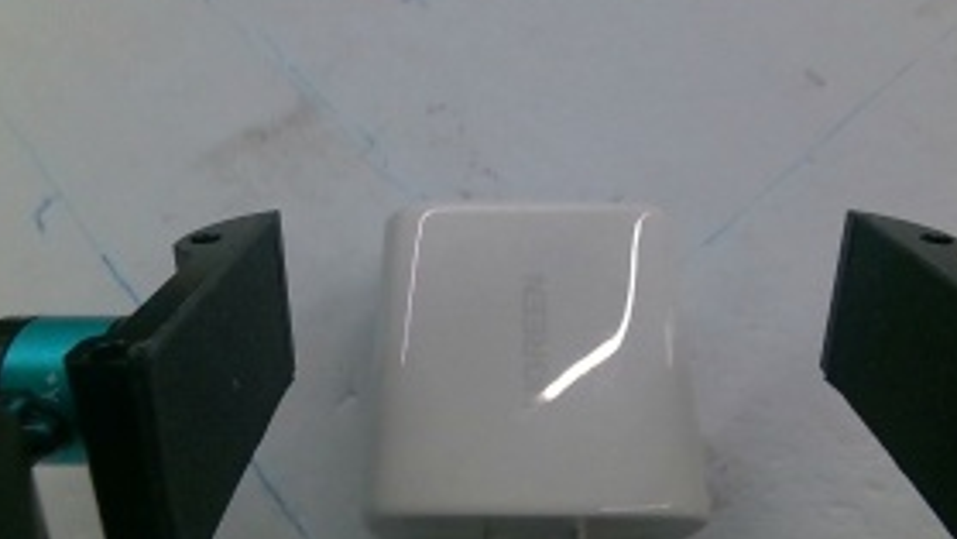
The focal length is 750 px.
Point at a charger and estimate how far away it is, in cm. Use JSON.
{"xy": [536, 441], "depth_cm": 10.4}
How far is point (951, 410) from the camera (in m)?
0.080
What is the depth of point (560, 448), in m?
0.103
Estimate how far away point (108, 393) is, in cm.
6.8
